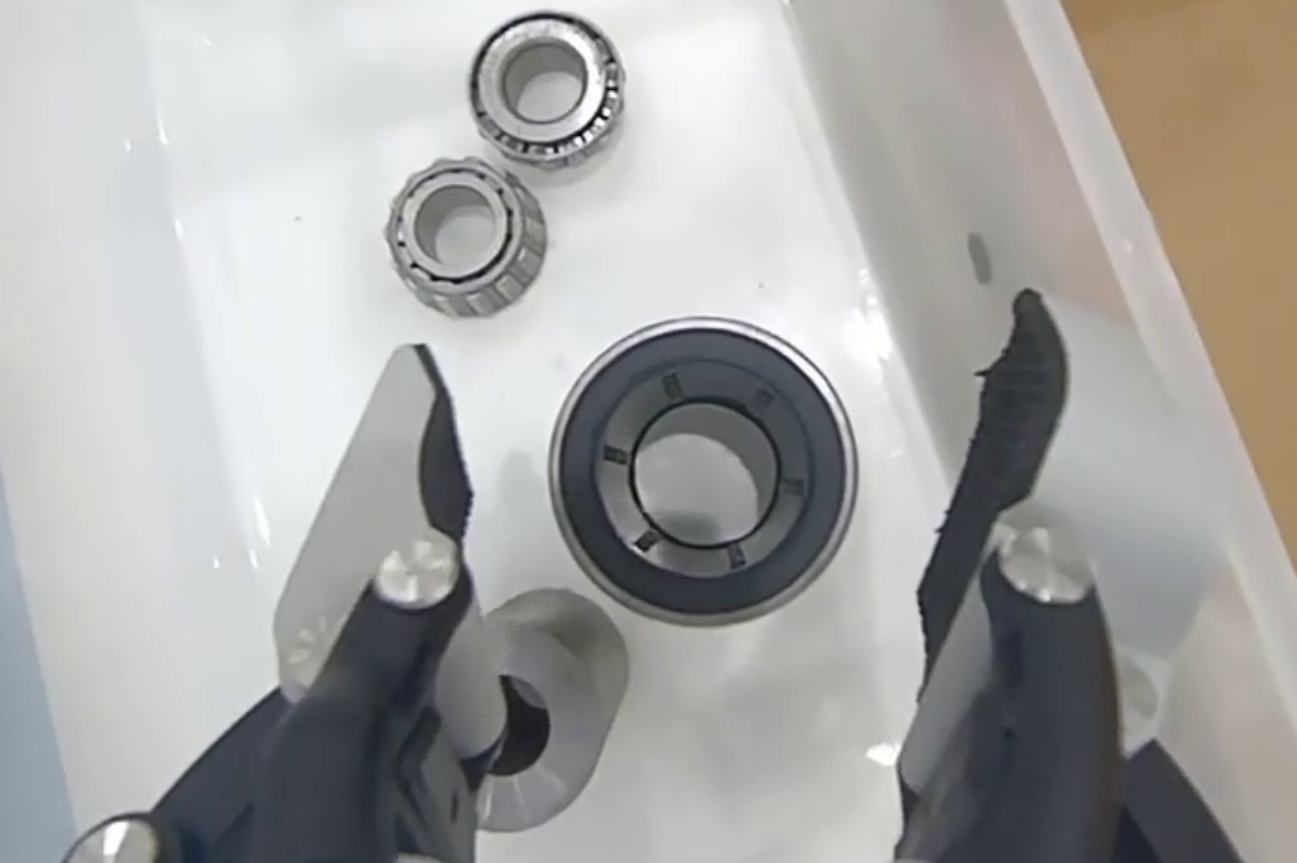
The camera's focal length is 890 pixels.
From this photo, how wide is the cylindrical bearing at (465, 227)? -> 4 cm
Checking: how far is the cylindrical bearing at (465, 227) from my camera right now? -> 22 cm
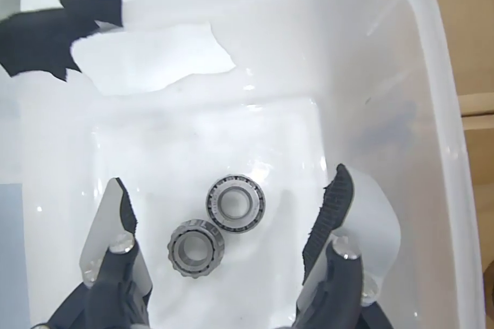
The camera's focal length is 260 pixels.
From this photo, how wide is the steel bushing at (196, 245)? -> 4 cm
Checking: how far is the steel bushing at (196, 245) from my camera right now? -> 17 cm
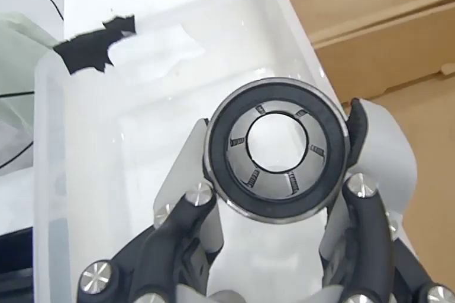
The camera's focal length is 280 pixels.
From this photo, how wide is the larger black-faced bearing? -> 5 cm
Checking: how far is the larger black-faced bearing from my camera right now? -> 10 cm
